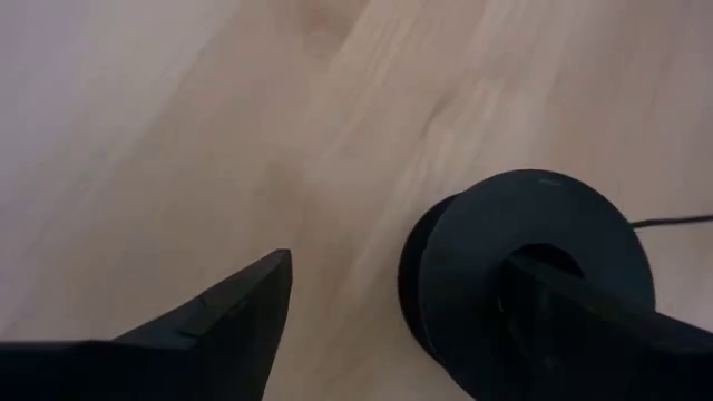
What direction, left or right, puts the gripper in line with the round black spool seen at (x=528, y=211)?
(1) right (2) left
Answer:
(1) right
